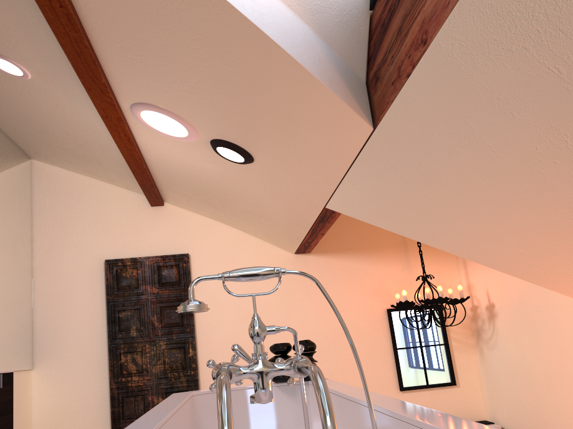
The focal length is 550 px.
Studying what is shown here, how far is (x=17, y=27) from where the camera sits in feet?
7.52

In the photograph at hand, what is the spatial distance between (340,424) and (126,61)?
5.46ft

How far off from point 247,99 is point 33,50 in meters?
1.04

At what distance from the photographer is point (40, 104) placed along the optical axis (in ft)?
10.3

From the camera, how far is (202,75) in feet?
7.02

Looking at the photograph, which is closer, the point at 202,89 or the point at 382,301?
the point at 202,89

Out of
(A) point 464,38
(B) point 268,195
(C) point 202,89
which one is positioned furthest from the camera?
(B) point 268,195

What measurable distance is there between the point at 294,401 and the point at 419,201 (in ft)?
4.31

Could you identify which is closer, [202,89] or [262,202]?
[202,89]

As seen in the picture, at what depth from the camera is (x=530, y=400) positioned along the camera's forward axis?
3645 millimetres

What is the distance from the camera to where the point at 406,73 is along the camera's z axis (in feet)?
5.35

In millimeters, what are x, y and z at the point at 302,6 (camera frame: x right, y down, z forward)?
(53, -685, 1851)

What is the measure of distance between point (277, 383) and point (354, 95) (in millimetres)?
1602

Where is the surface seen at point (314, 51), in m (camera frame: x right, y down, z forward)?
(0.09, -0.54, 1.87)

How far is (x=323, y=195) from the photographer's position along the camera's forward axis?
9.30ft

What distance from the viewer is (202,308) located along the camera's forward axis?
114 cm

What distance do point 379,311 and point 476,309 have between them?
29.3 inches

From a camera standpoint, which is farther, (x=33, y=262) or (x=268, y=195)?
(x=33, y=262)

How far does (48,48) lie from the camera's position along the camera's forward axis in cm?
239

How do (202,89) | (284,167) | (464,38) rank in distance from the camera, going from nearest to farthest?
1. (464,38)
2. (202,89)
3. (284,167)

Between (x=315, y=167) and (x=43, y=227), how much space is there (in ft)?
8.98

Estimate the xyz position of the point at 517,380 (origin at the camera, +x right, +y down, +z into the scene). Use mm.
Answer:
(1591, 1141, 3781)

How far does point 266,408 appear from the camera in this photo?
2.80 meters
